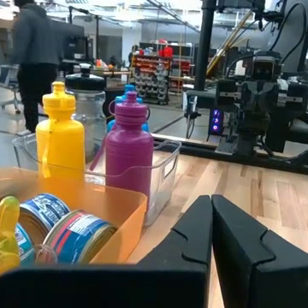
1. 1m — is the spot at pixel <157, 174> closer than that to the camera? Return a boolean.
true
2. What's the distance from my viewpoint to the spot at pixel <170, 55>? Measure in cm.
Maybe 539cm.
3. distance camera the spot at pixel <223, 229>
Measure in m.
That's 0.08m.
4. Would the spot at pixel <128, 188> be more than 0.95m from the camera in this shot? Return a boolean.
false
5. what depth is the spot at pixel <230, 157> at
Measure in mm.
I'd say 756mm.
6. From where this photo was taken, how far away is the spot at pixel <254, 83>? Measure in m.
It's roughly 0.55m from the lens.
